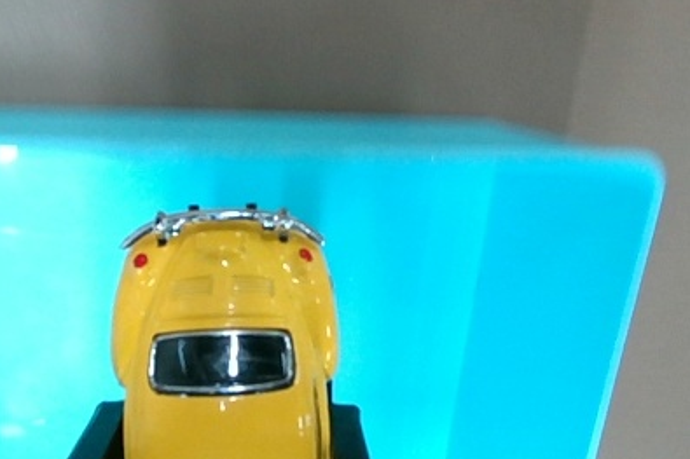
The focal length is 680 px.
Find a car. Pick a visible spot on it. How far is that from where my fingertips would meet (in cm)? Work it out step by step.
Where the fingertips would meet: pixel (226, 441), depth ≈ 16.4 cm
Car: pixel (226, 431), depth ≈ 12.0 cm
Ahead = object depth - fingertip depth = 12.0 - 16.4 = -4.4 cm
Right of the fingertips ≈ 0.3 cm
Down from the fingertips ≈ -1.8 cm
Total distance = √(ahead² + right² + down²) = √((-4.4)² + 0.3² + (-1.8)²) = 4.8 cm
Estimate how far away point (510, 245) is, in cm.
33.3
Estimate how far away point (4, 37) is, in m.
0.28
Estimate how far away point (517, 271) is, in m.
0.33
